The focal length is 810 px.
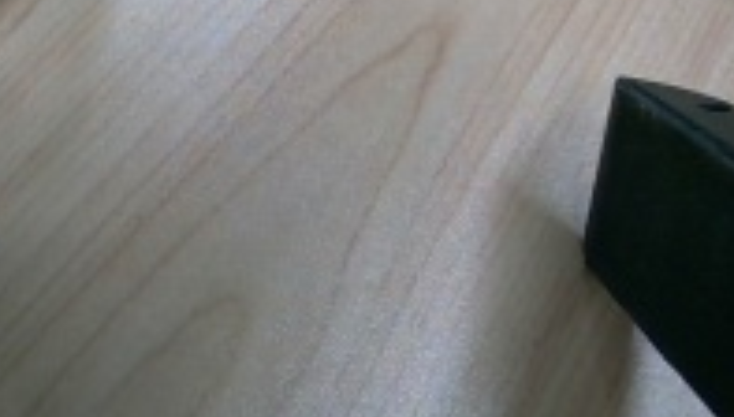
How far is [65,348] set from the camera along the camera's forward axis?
0.310 feet

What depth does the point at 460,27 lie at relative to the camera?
119 millimetres

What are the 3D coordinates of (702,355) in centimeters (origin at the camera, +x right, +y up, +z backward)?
(3.0, -1.3, -8.1)

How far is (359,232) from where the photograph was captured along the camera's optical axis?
0.106m

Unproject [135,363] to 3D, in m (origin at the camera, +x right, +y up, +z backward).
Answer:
(-0.028, -0.019, -0.095)

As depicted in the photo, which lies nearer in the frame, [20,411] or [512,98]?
[20,411]

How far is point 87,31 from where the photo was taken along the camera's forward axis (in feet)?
0.360

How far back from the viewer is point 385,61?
4.55 inches

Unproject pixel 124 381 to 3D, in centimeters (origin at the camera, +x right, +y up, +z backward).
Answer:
(-2.9, -2.1, -9.4)

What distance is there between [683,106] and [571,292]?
0.032 m

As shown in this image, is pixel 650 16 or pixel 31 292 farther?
pixel 650 16

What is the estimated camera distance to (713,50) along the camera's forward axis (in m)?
0.125

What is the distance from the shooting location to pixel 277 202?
10.5 cm

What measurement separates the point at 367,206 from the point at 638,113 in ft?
0.118

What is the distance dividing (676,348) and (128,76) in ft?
0.242

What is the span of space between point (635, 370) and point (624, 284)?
0.055ft

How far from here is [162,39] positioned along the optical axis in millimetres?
111

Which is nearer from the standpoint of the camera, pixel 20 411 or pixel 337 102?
pixel 20 411

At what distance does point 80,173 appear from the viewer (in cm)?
10.2

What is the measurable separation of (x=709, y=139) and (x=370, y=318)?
4.3 centimetres

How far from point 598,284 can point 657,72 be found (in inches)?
1.34
